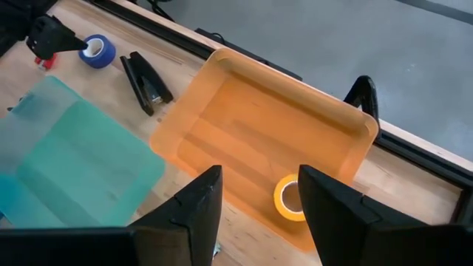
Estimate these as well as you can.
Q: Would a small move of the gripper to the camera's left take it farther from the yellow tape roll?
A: yes
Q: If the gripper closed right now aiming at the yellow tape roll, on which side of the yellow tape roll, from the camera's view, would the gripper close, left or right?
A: left
